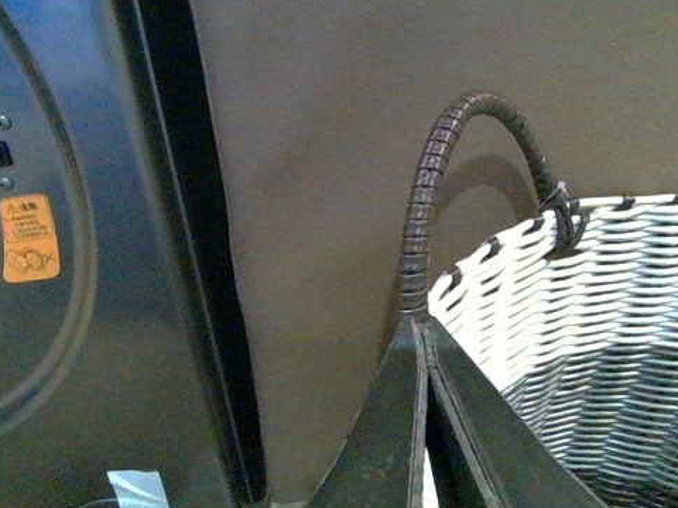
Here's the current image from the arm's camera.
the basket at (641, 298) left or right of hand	Right.
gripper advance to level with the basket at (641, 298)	193 mm.
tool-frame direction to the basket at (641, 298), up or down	Down.
